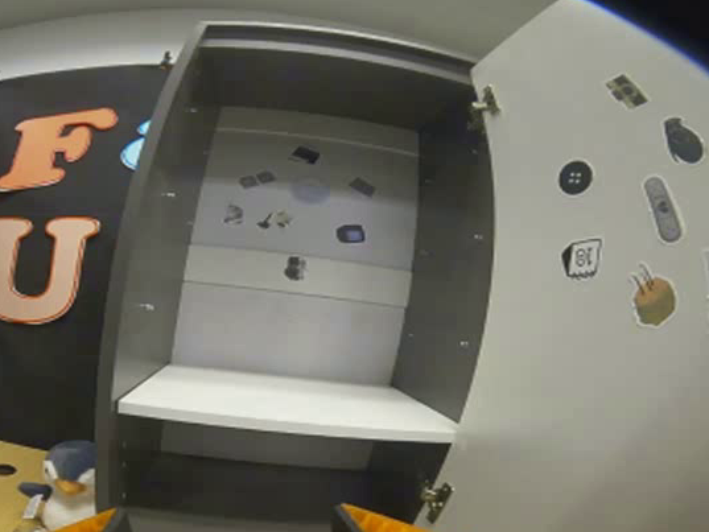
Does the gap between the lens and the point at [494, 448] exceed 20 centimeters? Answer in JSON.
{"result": true}
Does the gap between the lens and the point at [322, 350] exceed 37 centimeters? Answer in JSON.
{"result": true}
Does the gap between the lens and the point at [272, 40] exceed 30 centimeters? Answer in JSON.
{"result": true}
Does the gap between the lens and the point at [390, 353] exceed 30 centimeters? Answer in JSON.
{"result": true}
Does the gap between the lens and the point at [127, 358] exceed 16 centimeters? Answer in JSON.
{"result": true}
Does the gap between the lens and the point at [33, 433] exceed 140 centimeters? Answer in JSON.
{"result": false}
